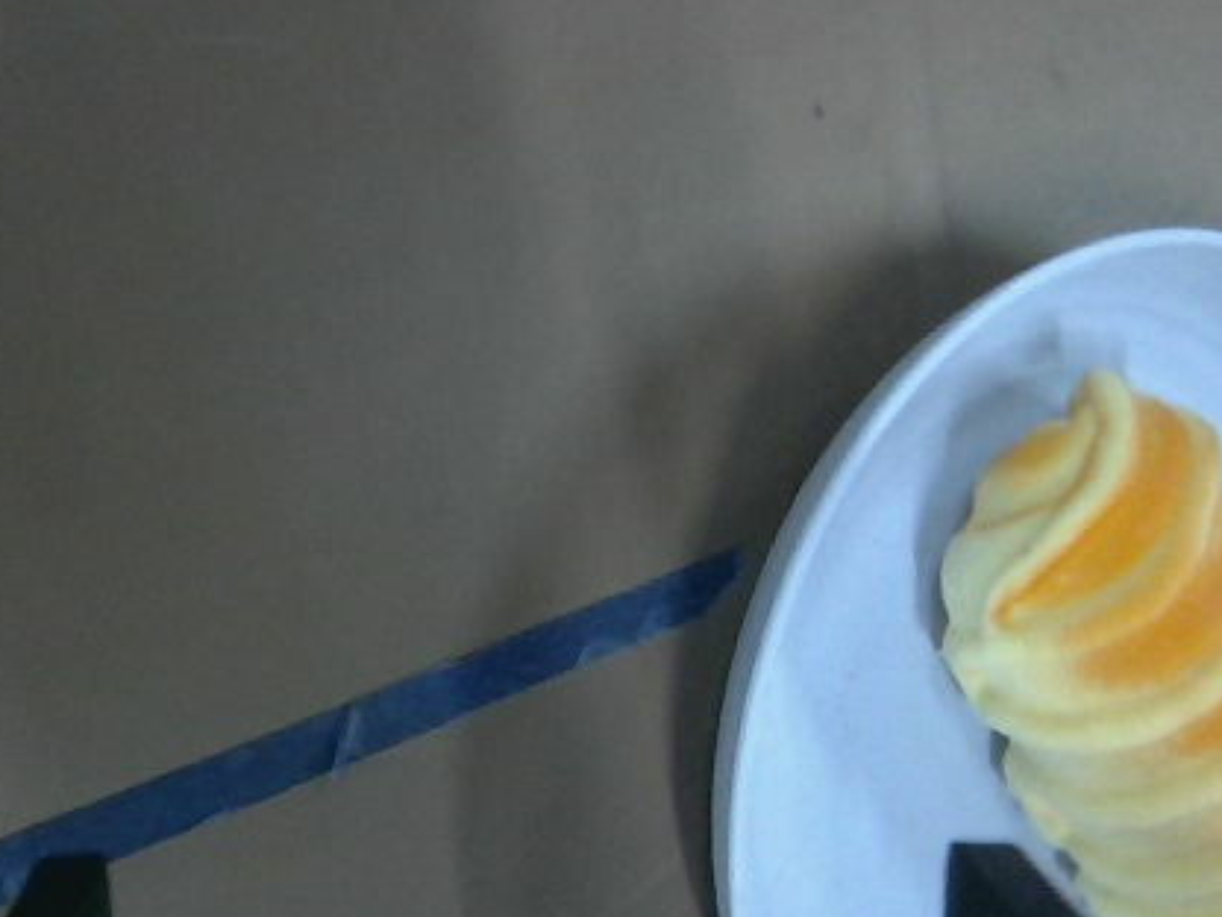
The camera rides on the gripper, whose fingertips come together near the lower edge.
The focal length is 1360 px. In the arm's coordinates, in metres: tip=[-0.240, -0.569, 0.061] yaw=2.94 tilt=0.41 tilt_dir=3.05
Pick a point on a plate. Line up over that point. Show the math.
Plate: at (856, 756)
Going straight down, the gripper lands at: (334, 732)
Error right in the image ≈ 0.104 m
Error up in the image ≈ -0.020 m
Image right, in the arm's axes = (cos(yaw), sin(yaw)) = (cos(2.94), sin(2.94)) = (-0.980, 0.200)
Image up, in the arm's axes = (-sin(yaw), cos(yaw)) = (-0.200, -0.980)
Move = error right × image right + error up × image up = 0.104 × (-0.980, 0.200) + (-0.020) × (-0.200, -0.980) = (-0.098, 0.040) m
Goal = tip + move = (-0.240, -0.569) + (-0.098, 0.040) = (-0.338, -0.529) m
Length of the move = √((-0.098)² + 0.040²) = 0.106 m
Lined up before the move (within 0.02 m)? 0.106 ≥ 0.02, so no
